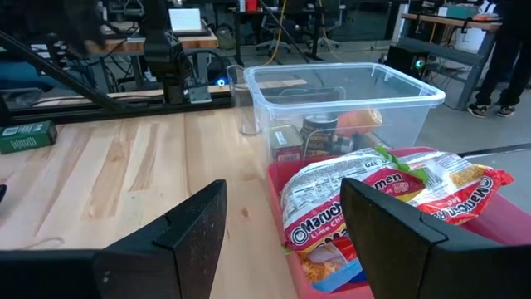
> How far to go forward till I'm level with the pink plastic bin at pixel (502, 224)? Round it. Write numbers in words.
Seven inches.
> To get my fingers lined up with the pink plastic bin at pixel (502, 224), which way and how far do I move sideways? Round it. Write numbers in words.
Right: eleven inches.
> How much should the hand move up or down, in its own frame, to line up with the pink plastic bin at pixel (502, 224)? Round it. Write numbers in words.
Down: five inches.
